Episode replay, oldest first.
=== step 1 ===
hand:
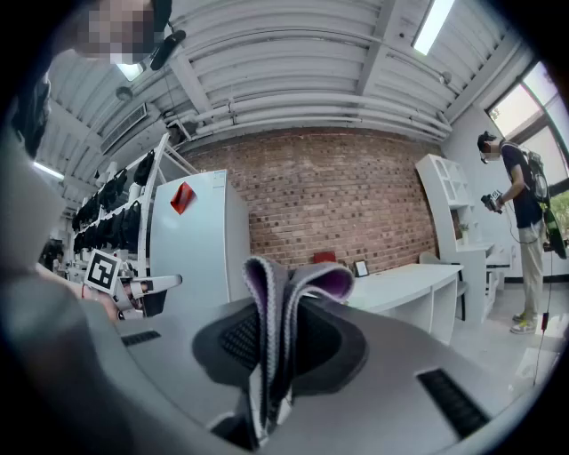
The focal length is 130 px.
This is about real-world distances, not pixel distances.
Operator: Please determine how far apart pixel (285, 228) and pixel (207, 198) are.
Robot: Around 0.74m.
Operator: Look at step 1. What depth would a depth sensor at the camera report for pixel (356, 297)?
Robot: Around 0.67m.
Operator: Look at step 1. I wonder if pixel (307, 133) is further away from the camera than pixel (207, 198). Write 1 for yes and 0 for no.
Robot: 1
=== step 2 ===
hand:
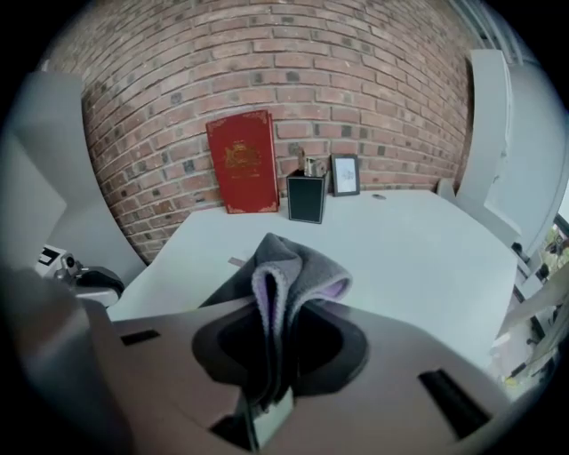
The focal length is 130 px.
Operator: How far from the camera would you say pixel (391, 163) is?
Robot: Around 0.48m.
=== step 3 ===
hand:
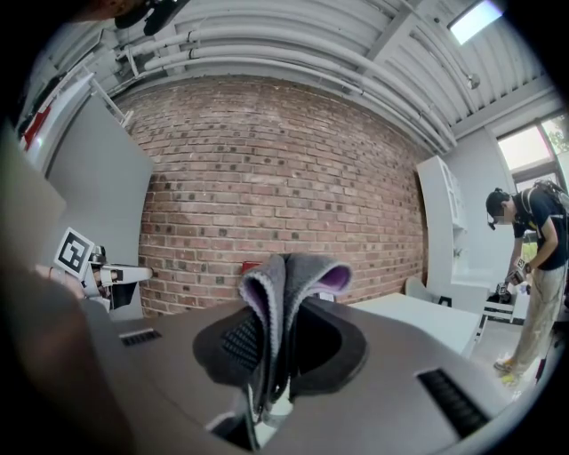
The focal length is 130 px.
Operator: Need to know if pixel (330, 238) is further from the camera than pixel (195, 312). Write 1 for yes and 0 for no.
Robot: 1
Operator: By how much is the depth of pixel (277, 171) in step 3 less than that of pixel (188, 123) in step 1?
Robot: 0.49m.
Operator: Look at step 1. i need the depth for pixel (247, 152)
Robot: Around 1.42m.
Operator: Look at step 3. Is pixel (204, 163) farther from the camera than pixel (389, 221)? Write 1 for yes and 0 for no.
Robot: 0
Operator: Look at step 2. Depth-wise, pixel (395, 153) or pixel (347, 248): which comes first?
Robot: Pixel (347, 248).
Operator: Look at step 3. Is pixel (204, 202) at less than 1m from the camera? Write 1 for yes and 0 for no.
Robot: 1
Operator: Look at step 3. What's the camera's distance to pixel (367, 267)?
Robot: Around 0.79m.
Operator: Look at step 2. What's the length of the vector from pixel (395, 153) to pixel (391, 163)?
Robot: Around 0.05m.
